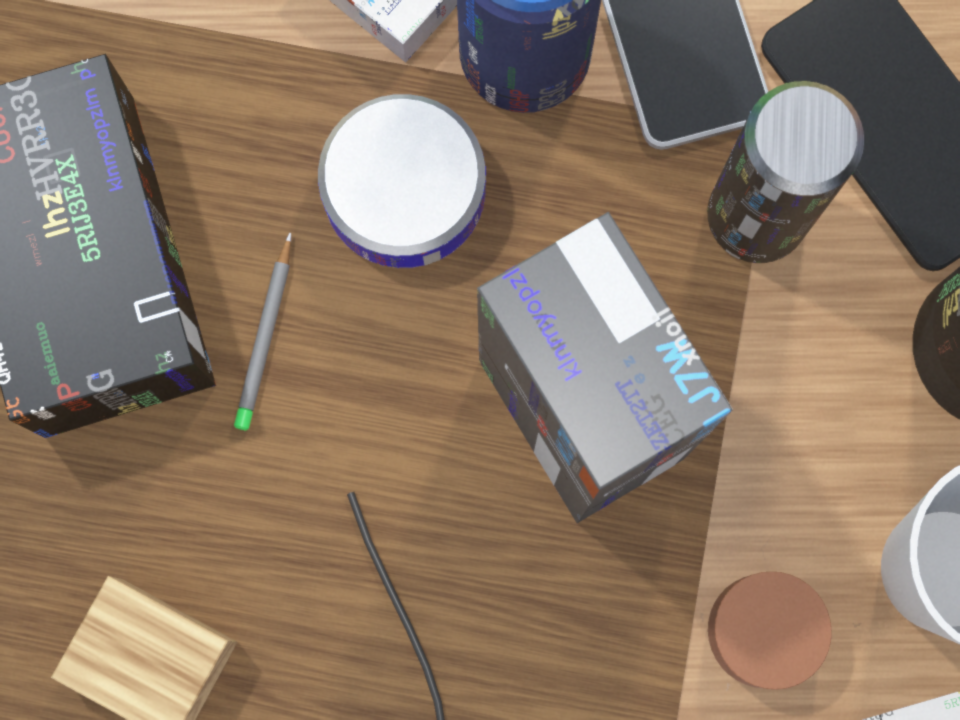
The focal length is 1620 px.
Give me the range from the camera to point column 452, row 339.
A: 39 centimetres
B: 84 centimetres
B

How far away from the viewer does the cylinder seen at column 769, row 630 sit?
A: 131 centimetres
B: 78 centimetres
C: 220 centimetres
B

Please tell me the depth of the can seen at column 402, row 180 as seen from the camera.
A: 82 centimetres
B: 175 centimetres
A

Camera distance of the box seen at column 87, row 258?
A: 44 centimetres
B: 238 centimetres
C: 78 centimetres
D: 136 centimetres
C

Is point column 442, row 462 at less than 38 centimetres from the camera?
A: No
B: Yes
A

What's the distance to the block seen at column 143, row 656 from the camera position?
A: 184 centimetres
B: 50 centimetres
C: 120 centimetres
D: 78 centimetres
D

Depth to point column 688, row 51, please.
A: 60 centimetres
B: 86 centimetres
B

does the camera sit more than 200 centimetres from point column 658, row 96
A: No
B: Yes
A

